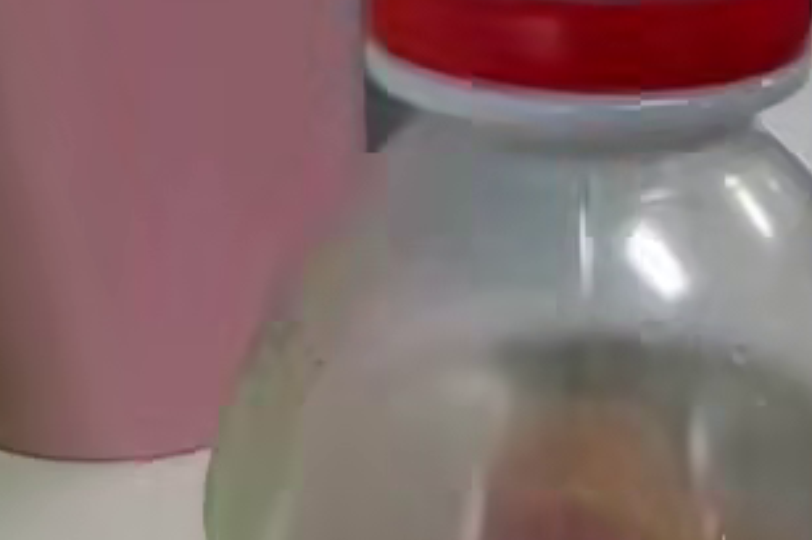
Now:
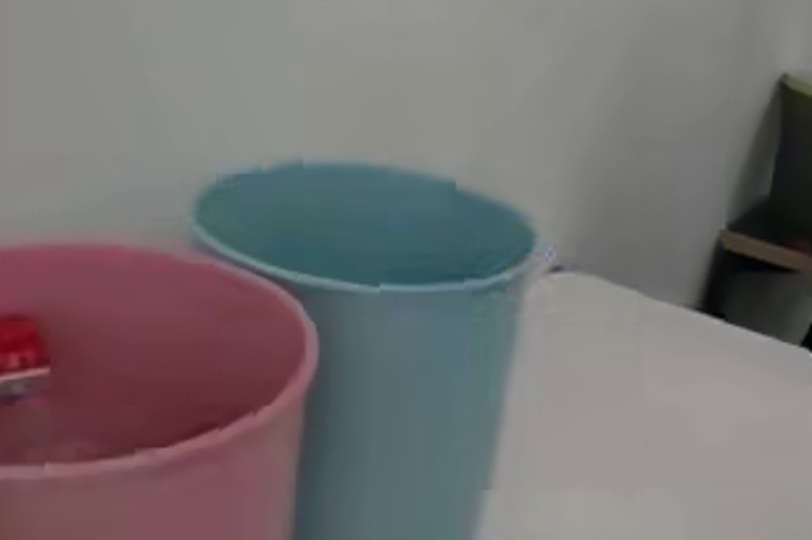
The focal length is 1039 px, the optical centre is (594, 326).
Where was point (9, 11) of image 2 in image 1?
out of view
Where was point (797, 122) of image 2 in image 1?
out of view
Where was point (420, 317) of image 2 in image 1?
out of view
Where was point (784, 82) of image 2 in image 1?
out of view
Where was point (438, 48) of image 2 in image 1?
out of view
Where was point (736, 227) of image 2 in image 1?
out of view
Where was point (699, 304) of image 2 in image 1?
out of view
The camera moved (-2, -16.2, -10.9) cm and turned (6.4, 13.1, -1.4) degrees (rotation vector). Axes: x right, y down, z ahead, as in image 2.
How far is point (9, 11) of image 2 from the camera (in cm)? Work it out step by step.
In image 1: out of view, so can't triangulate
Depth by eye: about 42.8 cm
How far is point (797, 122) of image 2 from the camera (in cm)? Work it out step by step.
In image 1: out of view, so can't triangulate
Depth by eye: about 168.9 cm
